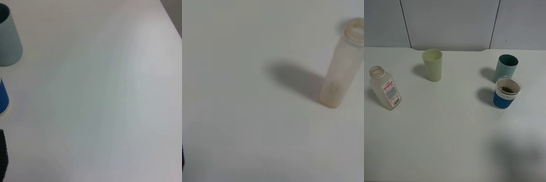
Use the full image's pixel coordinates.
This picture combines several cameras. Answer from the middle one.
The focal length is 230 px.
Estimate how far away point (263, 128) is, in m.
0.352
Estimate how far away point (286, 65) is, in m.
0.434
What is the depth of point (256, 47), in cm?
46.7
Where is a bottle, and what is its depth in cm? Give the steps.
Location: (344, 64)
Edge pixels: (332, 56), (359, 68)
Span in the image = √((359 - 332)² + (68 - 56)²) = 30 px
Actual span ≈ 3.8 cm
Depth = focal length · actual span / span in the image = 230 · 3.8 / 30 = 29.1 cm
